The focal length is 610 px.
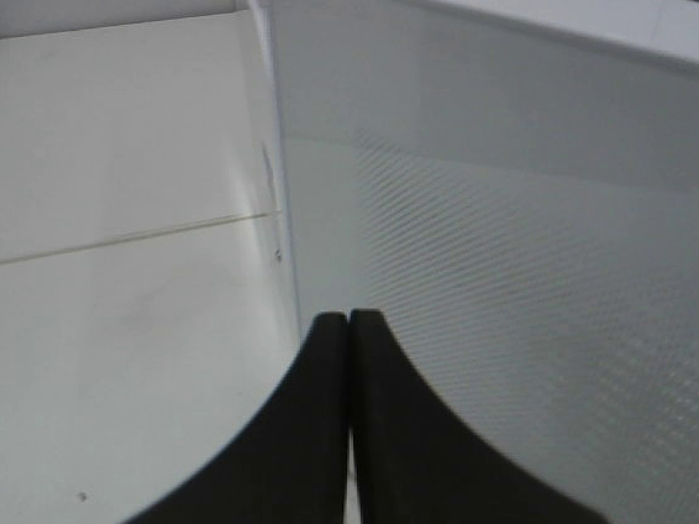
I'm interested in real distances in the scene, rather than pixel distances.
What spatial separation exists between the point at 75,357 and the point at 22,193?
24.7 centimetres

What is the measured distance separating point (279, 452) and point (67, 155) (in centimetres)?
64.7

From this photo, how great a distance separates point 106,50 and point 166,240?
526 millimetres

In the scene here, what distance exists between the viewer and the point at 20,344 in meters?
0.422

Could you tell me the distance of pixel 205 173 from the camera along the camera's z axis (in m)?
0.599

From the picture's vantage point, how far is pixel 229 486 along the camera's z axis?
0.067 meters

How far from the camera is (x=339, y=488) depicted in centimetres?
6.9

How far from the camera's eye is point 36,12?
0.923m

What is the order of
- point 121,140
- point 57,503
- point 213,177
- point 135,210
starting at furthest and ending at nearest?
point 121,140 > point 213,177 > point 135,210 > point 57,503

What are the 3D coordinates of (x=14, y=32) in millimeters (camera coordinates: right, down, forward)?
(-516, -353, 934)

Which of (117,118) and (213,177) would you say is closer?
(213,177)

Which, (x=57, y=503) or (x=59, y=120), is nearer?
(x=57, y=503)

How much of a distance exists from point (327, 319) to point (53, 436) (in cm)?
31.1

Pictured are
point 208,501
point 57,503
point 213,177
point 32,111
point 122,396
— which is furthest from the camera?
point 32,111

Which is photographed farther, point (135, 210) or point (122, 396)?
point (135, 210)

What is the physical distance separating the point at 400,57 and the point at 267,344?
27.6 cm

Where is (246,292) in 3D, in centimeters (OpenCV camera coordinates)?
(-7.7, 2.3, 45.8)

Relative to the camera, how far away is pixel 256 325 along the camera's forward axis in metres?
0.429

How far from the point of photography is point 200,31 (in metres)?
0.960

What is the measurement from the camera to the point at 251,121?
69.0 centimetres

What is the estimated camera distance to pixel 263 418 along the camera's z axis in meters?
0.083

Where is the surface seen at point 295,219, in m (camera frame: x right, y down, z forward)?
(-0.024, -0.019, 0.267)

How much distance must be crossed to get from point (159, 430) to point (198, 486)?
0.317 metres
